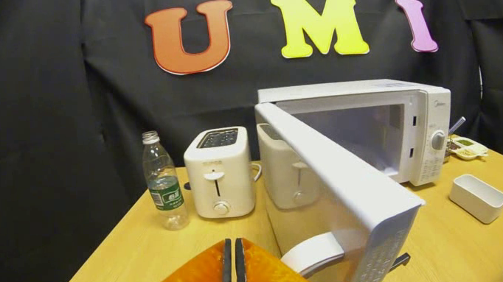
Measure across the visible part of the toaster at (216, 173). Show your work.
Actual span ≈ 11.3 cm
Opposite edges: (188, 178), (250, 169)
Span in the image = √((250 − 188)² + (178 − 169)²) = 63 px
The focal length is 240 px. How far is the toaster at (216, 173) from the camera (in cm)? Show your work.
Depth = focal length × actual span ÷ span in the image = 240 × 11.3 ÷ 63 = 43.0 cm
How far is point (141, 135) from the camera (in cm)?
78.5
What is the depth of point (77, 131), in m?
0.638
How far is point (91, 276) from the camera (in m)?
0.261
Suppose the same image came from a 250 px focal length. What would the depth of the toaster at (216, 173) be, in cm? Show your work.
Depth = focal length × actual span ÷ span in the image = 250 × 11.3 ÷ 63 = 44.8 cm
